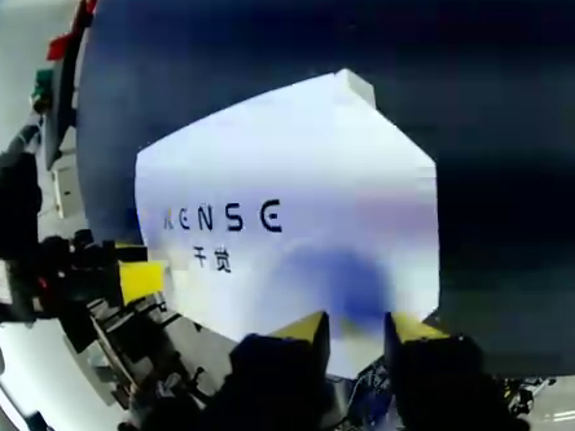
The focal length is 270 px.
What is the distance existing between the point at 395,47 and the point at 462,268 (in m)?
0.131

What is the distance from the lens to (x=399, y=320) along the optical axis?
0.093m

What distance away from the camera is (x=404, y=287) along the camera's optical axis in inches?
4.15

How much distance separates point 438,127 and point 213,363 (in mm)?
2503

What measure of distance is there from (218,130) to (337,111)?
0.073m

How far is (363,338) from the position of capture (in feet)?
0.405

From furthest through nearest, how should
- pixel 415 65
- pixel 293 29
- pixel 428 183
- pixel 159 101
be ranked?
1. pixel 159 101
2. pixel 293 29
3. pixel 415 65
4. pixel 428 183

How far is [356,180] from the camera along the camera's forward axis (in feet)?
0.354

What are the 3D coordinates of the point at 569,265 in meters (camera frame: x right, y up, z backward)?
(0.153, -0.031, -0.087)

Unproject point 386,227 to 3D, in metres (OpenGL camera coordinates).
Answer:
(0.040, -0.005, -0.105)

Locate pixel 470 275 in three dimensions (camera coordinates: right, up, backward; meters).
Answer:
(0.101, -0.035, -0.125)

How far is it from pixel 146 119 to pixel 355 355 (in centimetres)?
30.5

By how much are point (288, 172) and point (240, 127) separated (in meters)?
0.038

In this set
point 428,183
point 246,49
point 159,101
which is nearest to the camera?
point 428,183

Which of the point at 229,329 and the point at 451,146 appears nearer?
the point at 451,146

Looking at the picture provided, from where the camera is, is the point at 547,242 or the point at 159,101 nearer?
the point at 547,242

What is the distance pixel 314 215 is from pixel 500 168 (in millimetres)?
98

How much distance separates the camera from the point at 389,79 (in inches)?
4.95

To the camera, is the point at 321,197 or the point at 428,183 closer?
the point at 428,183

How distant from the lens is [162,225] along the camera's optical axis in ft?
0.682

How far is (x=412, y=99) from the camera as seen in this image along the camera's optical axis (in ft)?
0.399

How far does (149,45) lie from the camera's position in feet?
0.830

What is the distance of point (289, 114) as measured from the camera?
11.9 cm
